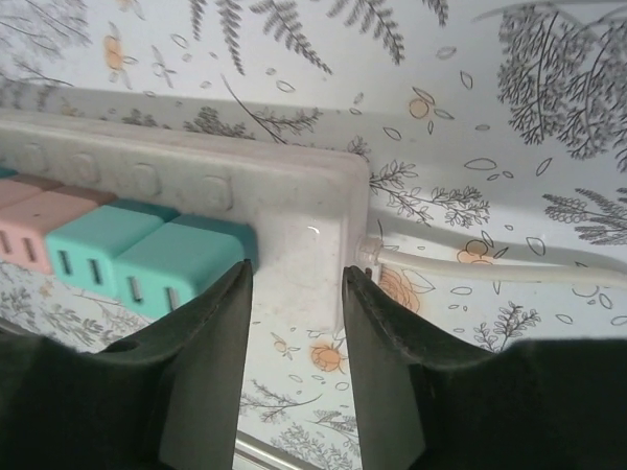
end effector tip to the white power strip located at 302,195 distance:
0.031 m
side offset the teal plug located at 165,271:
left 0.047 m
